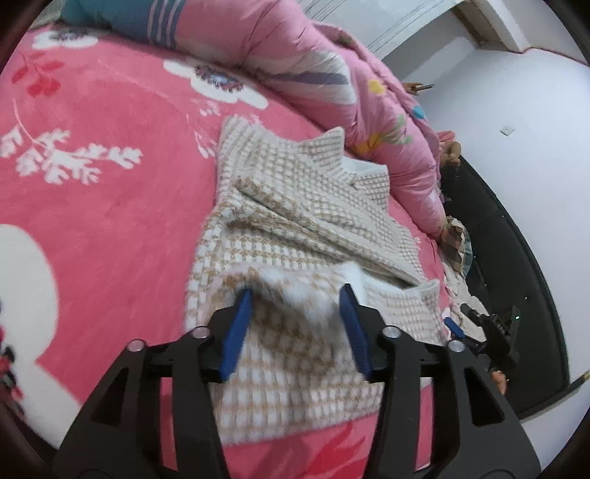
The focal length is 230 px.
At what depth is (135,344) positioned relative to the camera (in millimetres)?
63

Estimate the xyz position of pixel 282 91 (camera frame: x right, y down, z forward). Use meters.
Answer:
(-0.038, -0.376, 0.511)

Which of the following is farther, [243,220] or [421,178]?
[421,178]

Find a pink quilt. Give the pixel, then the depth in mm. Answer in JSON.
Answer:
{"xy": [332, 73], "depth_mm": 460}

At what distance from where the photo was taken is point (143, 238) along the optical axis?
14.1 cm

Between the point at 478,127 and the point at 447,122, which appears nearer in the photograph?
the point at 478,127

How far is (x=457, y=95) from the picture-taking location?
4.888 ft

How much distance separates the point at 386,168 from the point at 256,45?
0.42 metres

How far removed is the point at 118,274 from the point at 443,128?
2211mm

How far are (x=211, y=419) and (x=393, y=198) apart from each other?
30.47 inches

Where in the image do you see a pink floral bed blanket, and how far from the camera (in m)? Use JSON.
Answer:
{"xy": [110, 184], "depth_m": 0.137}

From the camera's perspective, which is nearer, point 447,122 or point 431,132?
point 431,132

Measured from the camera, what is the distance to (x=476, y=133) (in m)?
1.20

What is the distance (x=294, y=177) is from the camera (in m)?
0.27

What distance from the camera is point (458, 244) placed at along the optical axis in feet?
2.12

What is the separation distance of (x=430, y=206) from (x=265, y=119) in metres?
0.61

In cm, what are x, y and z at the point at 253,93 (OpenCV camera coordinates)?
(-10.0, -32.2, 44.0)

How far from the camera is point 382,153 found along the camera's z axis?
0.62 metres

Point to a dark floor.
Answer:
(516, 258)

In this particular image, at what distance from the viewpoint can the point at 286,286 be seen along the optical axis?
0.433 ft
